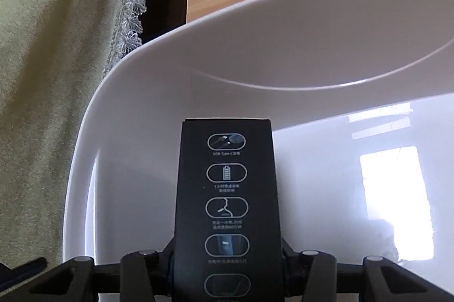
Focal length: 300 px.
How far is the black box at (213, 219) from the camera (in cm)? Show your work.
True span ~ 3.8 cm
Edge pixels: (175, 219), (279, 219)
Apparent span = 279 - 175 = 104 px
Depth = focal length * true span / apparent span = 300 * 3.8 / 104 = 11.0 cm
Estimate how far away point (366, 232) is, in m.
0.187
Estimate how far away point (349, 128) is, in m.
0.208
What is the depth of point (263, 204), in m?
0.110
